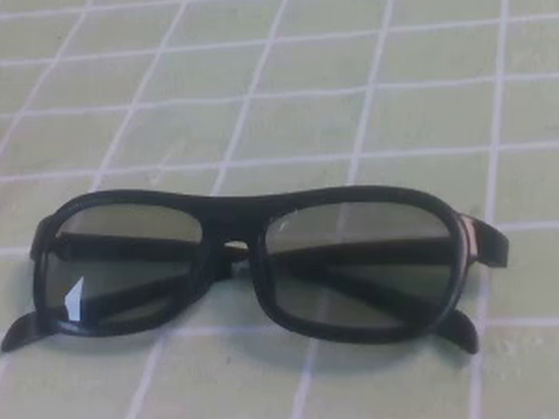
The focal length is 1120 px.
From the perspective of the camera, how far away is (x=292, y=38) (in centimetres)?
46.3

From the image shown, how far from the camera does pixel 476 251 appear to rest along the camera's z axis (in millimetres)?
333

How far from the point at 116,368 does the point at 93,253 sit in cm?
4.3

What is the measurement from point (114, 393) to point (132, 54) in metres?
0.19

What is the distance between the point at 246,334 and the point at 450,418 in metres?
0.07

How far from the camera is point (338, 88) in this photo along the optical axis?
1.404ft

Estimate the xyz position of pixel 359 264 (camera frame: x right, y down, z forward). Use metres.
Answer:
(0.024, 0.017, 0.342)

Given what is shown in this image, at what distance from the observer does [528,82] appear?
40.3 cm

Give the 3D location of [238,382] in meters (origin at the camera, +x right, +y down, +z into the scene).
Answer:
(-0.011, 0.050, 0.329)

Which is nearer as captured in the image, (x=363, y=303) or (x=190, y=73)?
(x=363, y=303)

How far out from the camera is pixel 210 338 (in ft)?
1.13

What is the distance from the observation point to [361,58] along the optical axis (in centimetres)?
43.9

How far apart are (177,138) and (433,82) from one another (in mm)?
99

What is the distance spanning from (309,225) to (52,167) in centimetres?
12.9

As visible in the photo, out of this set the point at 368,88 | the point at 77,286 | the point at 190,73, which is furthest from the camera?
the point at 190,73

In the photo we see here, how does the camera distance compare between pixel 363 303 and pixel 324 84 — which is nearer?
pixel 363 303

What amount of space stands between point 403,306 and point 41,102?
0.21 m

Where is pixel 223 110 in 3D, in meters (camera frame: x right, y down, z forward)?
(-0.021, -0.038, 0.434)

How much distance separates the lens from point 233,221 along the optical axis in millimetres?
346

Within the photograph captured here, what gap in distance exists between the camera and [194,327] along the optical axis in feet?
1.15

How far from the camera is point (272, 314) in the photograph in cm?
34.1

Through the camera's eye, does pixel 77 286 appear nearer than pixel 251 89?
Yes

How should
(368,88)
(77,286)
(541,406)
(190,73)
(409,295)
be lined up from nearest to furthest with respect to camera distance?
(541,406)
(409,295)
(77,286)
(368,88)
(190,73)
